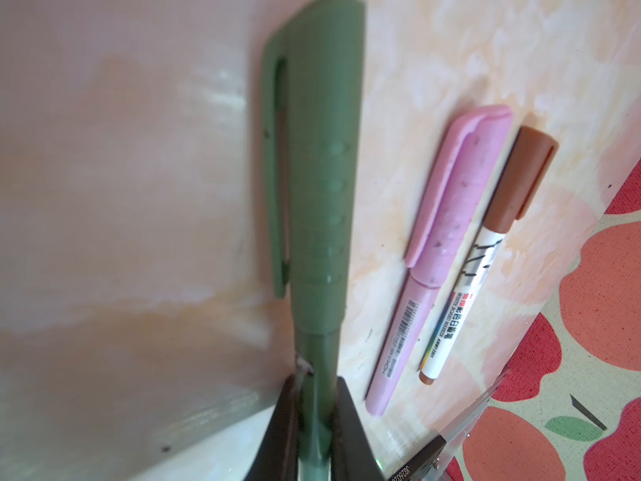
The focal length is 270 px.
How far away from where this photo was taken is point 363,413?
0.152 m

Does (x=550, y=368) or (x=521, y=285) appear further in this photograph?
(x=550, y=368)

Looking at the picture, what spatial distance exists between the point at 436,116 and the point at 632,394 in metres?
0.524

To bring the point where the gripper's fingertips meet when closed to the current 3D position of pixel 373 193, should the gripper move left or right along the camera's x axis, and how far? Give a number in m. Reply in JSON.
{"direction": "right", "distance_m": 0.019}

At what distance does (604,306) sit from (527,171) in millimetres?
422

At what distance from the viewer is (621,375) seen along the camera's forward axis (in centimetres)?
37.5

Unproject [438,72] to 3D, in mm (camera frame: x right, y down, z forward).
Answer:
(31, -42, 71)

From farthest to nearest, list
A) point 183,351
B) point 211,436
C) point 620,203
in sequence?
1. point 620,203
2. point 211,436
3. point 183,351

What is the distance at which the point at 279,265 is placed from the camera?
0.066 m

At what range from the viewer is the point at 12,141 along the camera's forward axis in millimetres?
33

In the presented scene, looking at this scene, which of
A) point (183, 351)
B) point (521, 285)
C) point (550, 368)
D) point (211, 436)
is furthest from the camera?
point (550, 368)

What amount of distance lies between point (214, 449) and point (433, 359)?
125 millimetres

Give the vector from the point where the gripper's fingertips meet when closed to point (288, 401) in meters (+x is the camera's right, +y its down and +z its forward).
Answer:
(-0.006, -0.006, -0.017)

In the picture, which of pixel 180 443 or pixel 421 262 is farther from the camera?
pixel 421 262

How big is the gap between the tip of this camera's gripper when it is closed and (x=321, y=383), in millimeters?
28

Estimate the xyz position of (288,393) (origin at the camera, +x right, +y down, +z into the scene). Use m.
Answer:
(-0.010, 0.043, 0.082)

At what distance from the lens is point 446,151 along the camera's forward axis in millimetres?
84

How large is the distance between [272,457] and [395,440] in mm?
207

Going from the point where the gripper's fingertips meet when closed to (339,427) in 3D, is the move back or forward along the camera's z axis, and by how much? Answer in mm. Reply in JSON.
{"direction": "back", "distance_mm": 25}

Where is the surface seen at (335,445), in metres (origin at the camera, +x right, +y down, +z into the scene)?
(0.004, 0.048, 0.068)

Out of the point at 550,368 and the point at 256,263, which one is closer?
the point at 256,263

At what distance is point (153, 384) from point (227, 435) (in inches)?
1.51

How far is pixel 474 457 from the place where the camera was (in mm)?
539

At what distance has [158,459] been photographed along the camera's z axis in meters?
0.075

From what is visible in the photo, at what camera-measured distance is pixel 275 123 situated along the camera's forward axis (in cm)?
5.0

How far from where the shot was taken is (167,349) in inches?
2.38

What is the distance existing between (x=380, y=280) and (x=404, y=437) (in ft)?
0.683
